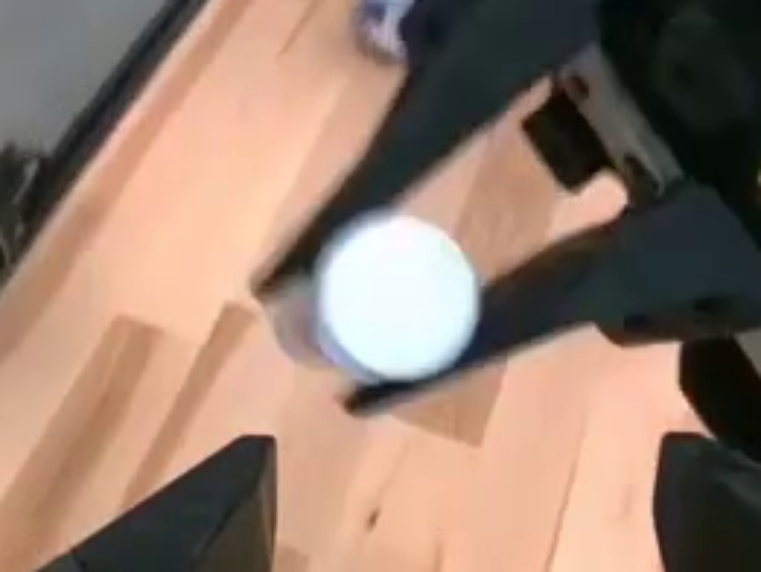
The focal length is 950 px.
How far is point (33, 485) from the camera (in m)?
0.39
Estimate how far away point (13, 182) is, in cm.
43.9
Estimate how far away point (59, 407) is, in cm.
40.9
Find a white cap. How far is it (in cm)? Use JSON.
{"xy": [397, 278], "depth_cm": 15.2}
